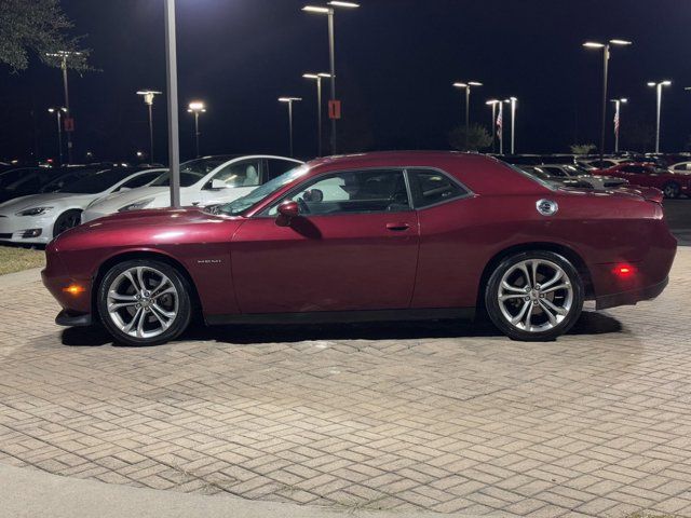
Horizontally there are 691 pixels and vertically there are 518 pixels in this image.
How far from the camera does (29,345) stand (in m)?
8.61

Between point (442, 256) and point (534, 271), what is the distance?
30.8 inches

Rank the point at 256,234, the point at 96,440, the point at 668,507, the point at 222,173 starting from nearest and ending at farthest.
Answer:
the point at 668,507 < the point at 96,440 < the point at 256,234 < the point at 222,173

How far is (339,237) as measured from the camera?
325 inches

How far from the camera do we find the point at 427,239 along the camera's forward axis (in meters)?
8.28

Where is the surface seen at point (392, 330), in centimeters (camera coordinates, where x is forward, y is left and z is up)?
(901, -41, -63)

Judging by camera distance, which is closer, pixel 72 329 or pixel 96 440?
pixel 96 440

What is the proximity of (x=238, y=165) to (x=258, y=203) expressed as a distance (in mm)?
7679

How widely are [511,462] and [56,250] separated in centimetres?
475

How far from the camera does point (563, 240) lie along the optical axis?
27.6 feet

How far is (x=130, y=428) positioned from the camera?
19.8 ft

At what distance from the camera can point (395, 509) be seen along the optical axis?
4.59 m

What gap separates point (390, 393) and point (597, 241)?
8.46 feet

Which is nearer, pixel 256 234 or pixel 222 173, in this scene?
pixel 256 234

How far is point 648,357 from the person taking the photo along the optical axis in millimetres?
7828

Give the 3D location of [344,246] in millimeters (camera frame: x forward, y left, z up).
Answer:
(8258, 4, 99)

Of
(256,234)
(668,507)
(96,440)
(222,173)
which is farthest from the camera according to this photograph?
(222,173)

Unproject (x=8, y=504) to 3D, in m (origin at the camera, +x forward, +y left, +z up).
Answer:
(4.72, 1.54, -1.12)

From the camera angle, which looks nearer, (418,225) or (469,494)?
(469,494)

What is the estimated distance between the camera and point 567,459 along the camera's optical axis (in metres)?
5.34

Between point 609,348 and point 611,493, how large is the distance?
3.55m

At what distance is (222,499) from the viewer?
15.5ft

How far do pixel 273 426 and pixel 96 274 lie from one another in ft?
10.1
